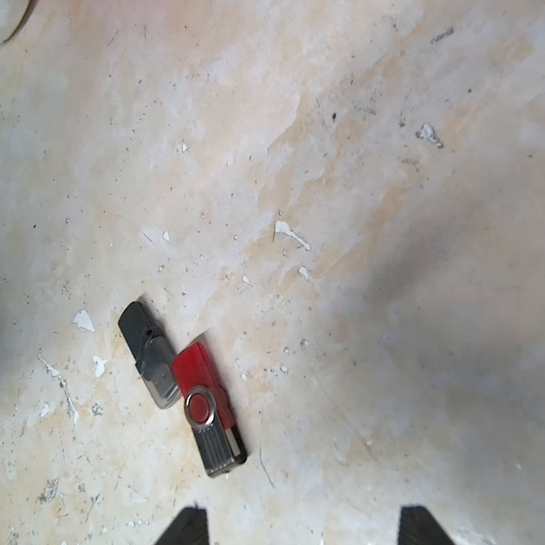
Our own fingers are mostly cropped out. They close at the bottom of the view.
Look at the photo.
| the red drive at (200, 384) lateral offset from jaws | 4 cm to the left. |
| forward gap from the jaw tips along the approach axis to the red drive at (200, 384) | 8 cm. |
